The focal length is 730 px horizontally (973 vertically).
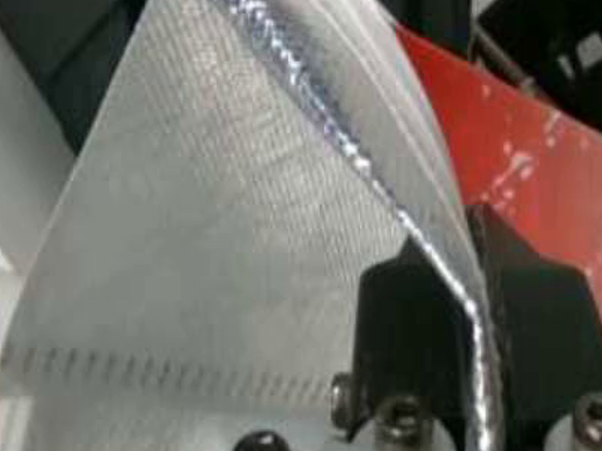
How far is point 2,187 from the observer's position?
0.955m

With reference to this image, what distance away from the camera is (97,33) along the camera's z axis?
3.040ft

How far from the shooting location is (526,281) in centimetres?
11.8

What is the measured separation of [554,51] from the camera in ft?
8.081

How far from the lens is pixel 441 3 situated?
1.154 meters
